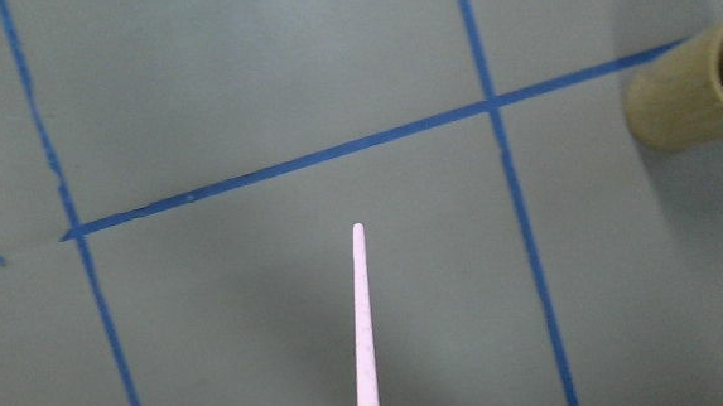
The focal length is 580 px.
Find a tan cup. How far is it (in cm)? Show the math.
Pixel: (674, 101)
Edge pixels: (673, 49), (673, 149)
Apparent size = 149 - 49 = 100 px
True size ≈ 8.1 cm
Depth = focal length · true size / apparent size = 580 · 8.1 / 100 = 47.0 cm
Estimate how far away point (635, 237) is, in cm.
53.1
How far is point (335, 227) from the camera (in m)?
0.54
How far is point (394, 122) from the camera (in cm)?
52.8
